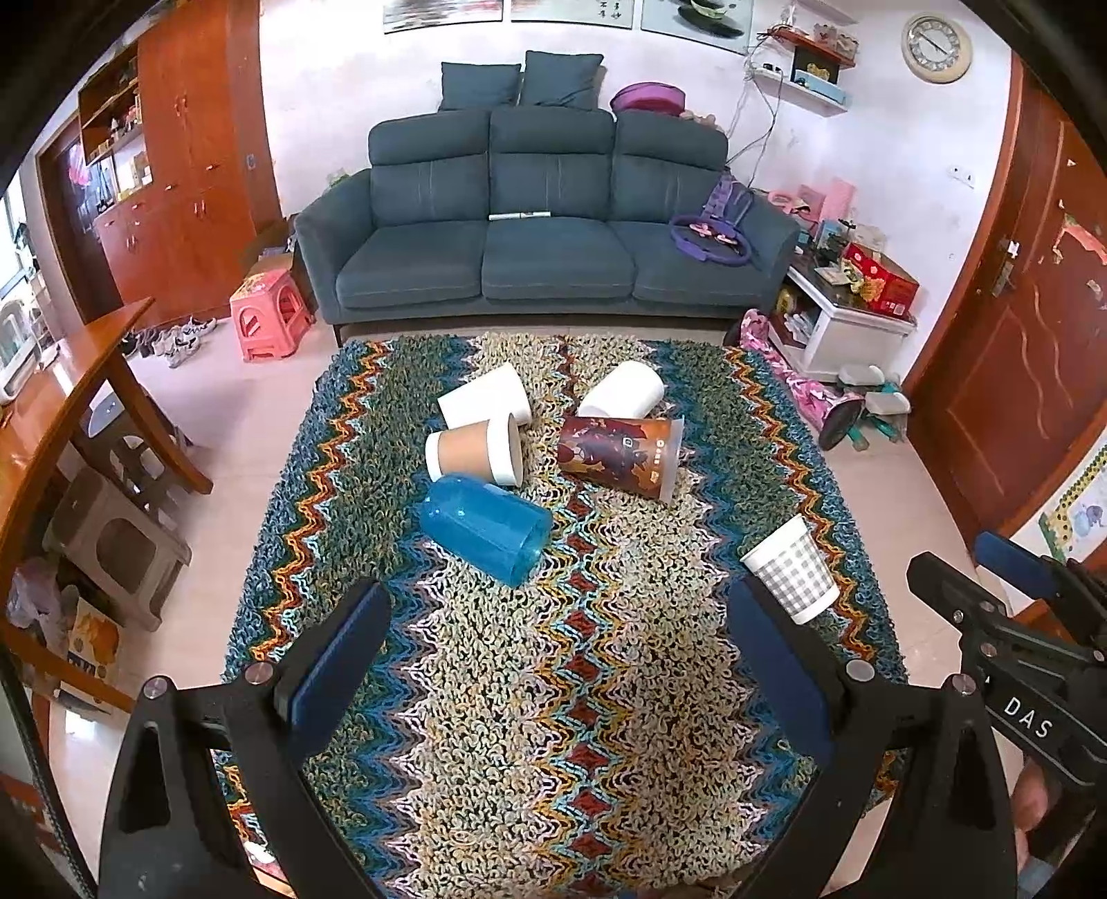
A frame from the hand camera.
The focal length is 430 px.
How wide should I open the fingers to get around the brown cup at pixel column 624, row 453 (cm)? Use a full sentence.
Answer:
The breadth of the brown cup at pixel column 624, row 453 is about 6.3 centimeters.
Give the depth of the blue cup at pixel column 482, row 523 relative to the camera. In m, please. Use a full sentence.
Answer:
The distance from the camera to the blue cup at pixel column 482, row 523 is 0.330 meters.
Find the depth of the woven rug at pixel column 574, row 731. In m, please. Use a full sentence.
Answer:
The z-distance from the camera to the woven rug at pixel column 574, row 731 is 0.276 meters.
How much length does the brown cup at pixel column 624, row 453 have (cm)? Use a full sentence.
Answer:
The overall length of the brown cup at pixel column 624, row 453 works out to 11.2 centimeters.
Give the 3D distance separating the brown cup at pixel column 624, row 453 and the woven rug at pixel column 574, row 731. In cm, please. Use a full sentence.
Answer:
The estimated distance from the woven rug at pixel column 574, row 731 to the brown cup at pixel column 624, row 453 is 24.0 centimeters.
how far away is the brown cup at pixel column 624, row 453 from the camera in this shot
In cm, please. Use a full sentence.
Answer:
Seen from the camera, the brown cup at pixel column 624, row 453 lies at a depth of 37.8 centimeters.
